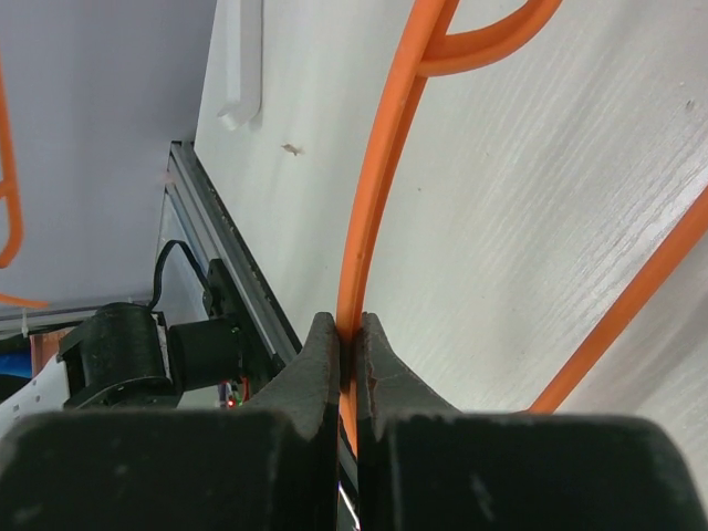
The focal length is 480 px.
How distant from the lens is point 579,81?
0.182 metres

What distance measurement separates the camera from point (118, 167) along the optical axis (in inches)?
24.48

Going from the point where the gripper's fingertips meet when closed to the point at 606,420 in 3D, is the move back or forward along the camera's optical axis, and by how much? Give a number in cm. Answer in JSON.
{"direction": "back", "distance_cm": 11.5}

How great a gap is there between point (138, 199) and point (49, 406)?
35.2 centimetres

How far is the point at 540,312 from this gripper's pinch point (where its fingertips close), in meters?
0.098

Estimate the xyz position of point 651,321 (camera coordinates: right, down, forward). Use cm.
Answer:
(10.5, 2.0, 16.7)

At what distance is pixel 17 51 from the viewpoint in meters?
0.486

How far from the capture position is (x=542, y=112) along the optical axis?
19.5cm

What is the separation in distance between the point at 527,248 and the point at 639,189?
0.168 feet

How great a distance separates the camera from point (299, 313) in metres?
0.381

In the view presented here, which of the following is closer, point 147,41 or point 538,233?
point 538,233

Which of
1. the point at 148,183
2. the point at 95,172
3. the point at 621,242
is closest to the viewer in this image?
the point at 621,242

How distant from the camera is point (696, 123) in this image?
152 millimetres

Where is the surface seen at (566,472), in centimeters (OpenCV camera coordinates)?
(1.4, 1.4, 3.2)

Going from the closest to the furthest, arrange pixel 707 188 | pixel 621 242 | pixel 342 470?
pixel 342 470, pixel 707 188, pixel 621 242

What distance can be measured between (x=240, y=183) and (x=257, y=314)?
126 millimetres

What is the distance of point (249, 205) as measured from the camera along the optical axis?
1.455 feet

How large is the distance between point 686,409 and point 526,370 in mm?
63

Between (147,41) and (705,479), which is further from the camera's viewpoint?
(147,41)

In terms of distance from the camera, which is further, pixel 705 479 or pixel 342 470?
pixel 705 479

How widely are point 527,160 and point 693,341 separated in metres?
0.092

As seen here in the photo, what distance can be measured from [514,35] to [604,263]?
10.7 cm

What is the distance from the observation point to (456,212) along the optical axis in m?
0.238

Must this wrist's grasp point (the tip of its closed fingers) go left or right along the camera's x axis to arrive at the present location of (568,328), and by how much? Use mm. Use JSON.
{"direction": "right", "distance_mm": 88}

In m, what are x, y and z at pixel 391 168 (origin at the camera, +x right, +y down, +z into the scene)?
(0.008, -0.021, 0.106)

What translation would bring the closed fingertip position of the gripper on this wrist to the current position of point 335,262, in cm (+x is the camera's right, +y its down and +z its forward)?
(-1.1, -1.9, 18.3)

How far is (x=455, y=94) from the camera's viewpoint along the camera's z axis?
9.14 inches
